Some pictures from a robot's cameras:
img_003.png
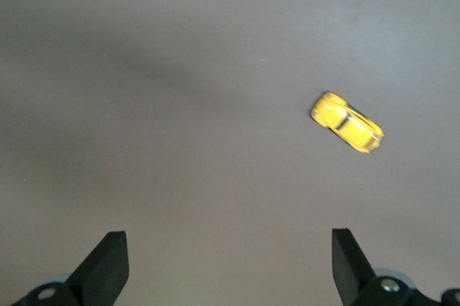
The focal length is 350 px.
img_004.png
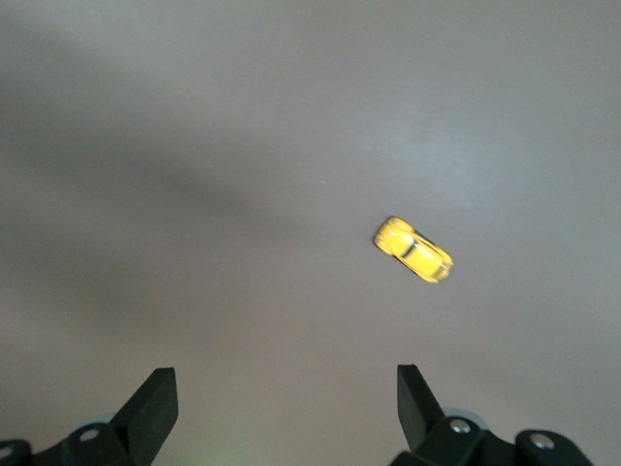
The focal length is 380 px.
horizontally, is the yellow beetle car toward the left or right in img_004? right
